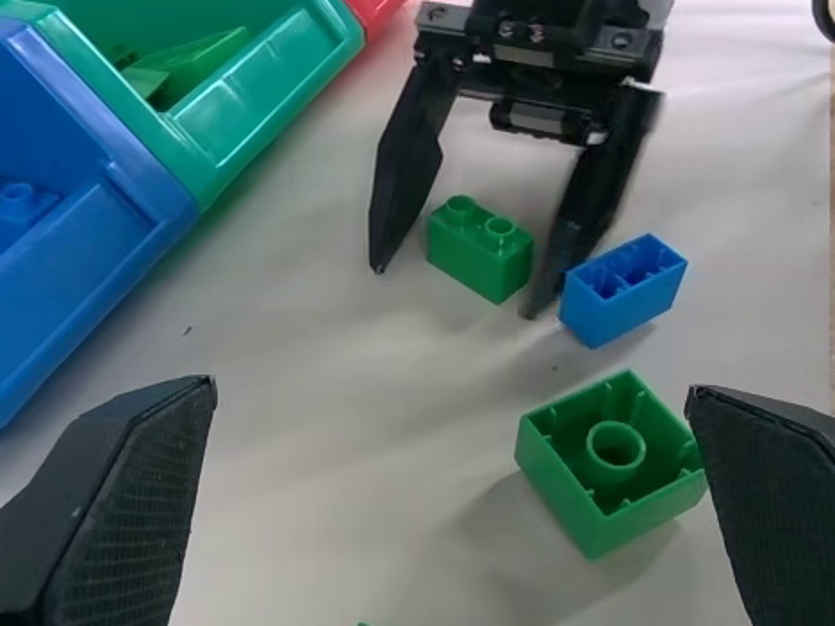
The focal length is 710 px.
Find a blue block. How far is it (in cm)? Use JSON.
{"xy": [623, 288], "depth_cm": 19.7}
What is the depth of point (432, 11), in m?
0.22
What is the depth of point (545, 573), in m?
0.16
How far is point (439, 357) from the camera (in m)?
0.21
